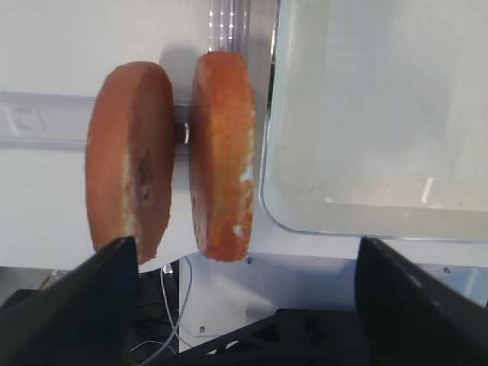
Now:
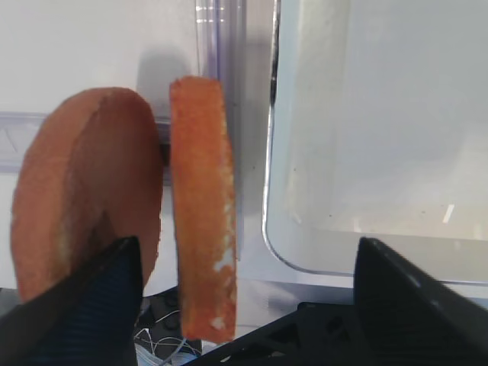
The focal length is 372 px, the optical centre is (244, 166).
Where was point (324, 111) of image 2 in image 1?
[308, 97]
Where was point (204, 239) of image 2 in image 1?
[234, 155]
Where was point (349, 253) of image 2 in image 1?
[329, 219]
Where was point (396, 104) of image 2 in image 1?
[364, 92]
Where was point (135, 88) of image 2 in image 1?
hidden
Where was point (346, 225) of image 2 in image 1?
[326, 197]
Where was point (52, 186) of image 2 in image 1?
[121, 117]
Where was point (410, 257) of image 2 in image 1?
[378, 221]
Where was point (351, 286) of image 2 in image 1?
[329, 256]
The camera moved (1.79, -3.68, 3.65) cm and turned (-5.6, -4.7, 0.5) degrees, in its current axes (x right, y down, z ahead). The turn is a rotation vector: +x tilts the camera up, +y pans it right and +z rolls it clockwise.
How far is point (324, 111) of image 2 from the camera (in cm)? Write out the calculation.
Match in image 1: (308, 97)
Lens distortion: small
Corrected for the turn = (308, 97) rotated by (5.6, 4.7, -0.5) degrees = (341, 56)
Parallax in y = 56 - 111 = -55 px
Pixels from centre = 56 - 166 = -110 px
Depth = (focal length × move down - pixels from centre × move ahead) / parallax = (372 × (-3.68) - (-110) × 3.65) / (-55) = (-1368.96 - (-401.5)) / (-55) = -967.46 / (-55) = 17.6 cm
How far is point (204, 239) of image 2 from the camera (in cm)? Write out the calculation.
Match in image 1: (234, 155)
Lens distortion: small
Corrected for the turn = (234, 155) rotated by (5.6, 4.7, -0.5) degrees = (264, 118)
Parallax in y = 118 - 239 = -121 px
Pixels from centre = 118 - 166 = -48 px
Depth = (focal length × move down - pixels from centre × move ahead) / parallax = (372 × (-3.68) - (-48) × 3.65) / (-121) = (-1368.96 - (-175.2)) / (-121) = -1193.76 / (-121) = 9.9 cm
